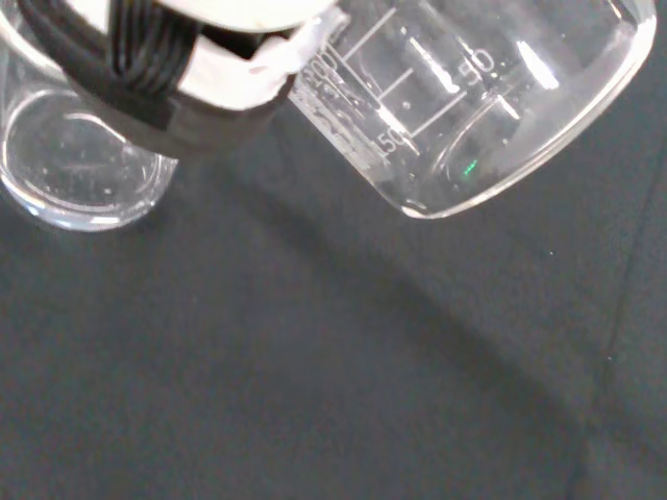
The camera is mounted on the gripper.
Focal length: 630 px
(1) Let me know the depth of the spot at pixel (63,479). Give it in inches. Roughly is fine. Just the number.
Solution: 8
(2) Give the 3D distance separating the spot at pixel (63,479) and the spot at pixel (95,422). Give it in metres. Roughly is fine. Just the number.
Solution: 0.02
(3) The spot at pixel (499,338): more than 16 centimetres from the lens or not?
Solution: yes
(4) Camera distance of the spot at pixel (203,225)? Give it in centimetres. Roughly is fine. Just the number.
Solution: 26
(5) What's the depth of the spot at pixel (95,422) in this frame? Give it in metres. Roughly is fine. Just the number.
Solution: 0.22
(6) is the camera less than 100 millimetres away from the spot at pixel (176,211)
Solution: no
